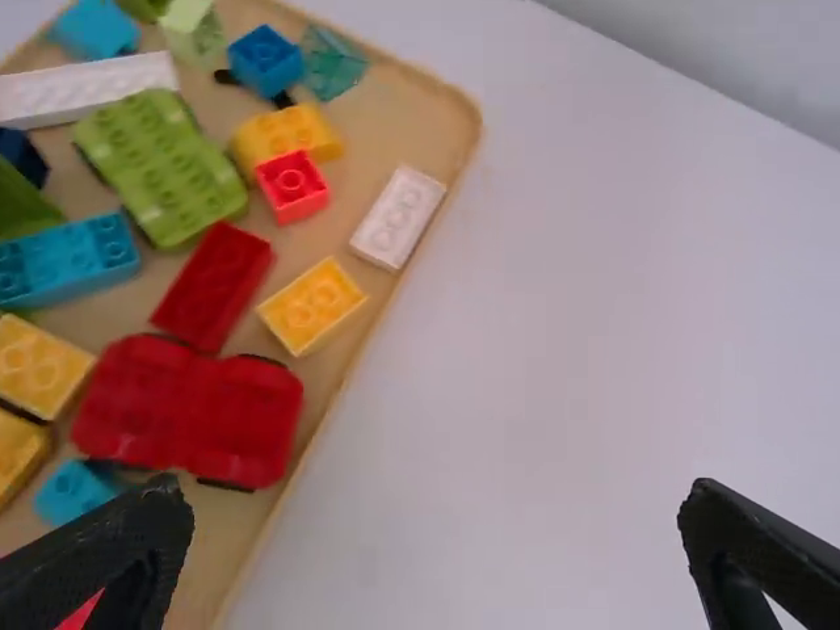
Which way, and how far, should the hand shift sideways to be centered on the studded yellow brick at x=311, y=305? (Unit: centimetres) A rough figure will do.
Left: 6 cm.

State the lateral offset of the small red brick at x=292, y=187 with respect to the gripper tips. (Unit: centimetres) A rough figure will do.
Left: 8 cm.

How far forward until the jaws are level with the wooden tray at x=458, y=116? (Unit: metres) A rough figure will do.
0.30 m.

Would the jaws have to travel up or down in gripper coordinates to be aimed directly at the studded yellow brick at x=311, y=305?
Down.

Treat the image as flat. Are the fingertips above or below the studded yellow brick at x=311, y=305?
Below.

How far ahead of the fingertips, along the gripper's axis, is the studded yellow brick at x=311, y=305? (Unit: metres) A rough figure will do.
0.17 m.

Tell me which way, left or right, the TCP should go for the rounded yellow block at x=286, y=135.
Left.

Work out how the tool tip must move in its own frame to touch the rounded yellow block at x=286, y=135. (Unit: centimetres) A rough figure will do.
Left: 8 cm, up: 4 cm, forward: 24 cm.

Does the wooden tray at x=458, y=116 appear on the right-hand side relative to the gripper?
Yes.

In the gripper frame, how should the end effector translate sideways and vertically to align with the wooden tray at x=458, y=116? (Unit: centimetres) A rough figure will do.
Right: 2 cm, up: 4 cm.

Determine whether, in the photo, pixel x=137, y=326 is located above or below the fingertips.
Above.

